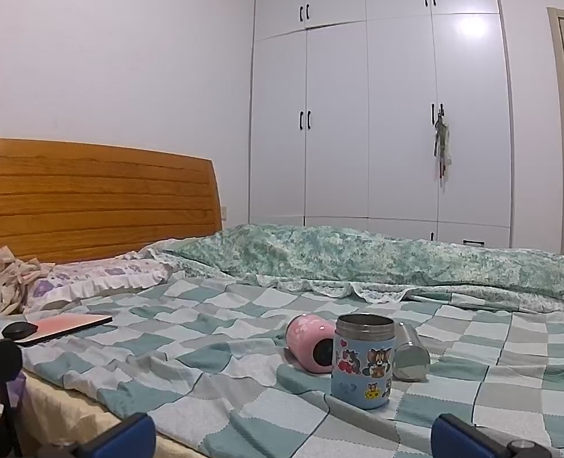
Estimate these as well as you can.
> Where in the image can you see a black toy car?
No black toy car in view.
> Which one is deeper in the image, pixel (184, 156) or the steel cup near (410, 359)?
Pixel (184, 156).
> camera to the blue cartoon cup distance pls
0.50 metres.
